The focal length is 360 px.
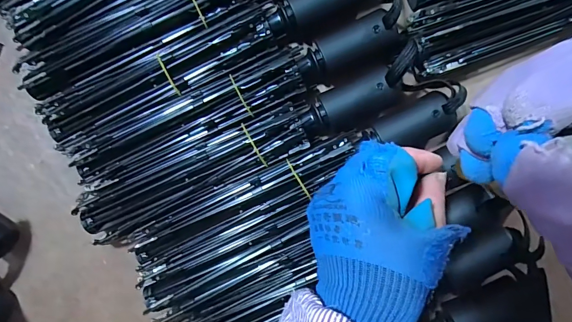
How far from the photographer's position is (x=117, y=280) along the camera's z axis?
1.003ft

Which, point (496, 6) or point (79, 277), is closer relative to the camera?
point (496, 6)

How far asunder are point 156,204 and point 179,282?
0.210ft

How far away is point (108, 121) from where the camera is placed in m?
0.277

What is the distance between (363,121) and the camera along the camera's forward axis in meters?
0.280

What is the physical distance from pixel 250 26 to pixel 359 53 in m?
0.085

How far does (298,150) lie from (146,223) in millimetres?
136

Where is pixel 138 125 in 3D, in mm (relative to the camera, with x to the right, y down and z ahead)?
(-116, -28, 277)

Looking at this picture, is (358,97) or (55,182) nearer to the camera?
(358,97)

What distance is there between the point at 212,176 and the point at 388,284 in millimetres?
153

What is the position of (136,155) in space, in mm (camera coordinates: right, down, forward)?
(-119, -4, 279)

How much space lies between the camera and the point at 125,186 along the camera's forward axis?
280 mm

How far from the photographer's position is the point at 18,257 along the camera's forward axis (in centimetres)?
30.8

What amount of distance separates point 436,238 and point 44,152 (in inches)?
12.51

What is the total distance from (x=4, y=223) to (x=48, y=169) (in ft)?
0.191

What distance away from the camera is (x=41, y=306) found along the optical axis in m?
0.307

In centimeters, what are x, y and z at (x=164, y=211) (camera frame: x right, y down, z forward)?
(-9.8, 4.1, 28.3)

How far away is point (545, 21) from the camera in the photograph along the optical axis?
0.272 m

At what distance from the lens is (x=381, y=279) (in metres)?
0.189

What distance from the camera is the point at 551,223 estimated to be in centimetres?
14.1

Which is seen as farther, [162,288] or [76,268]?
[76,268]
